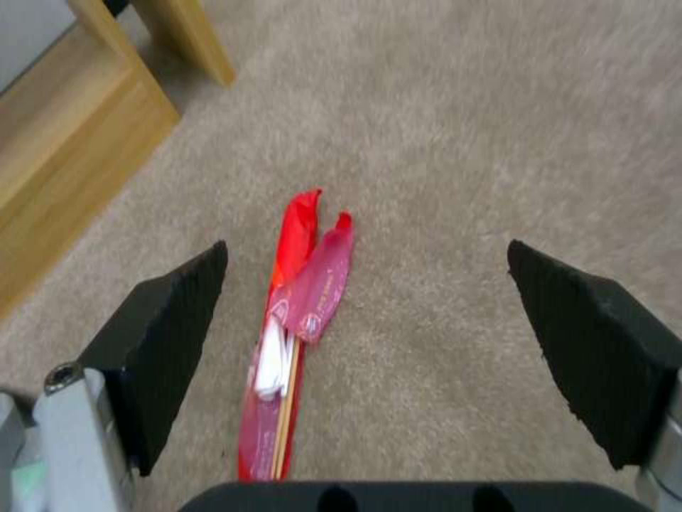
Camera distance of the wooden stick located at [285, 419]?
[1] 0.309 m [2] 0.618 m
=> [1] 0.309 m
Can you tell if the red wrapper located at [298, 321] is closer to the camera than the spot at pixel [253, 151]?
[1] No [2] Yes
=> [2] Yes
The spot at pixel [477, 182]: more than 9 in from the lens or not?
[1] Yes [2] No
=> [1] Yes
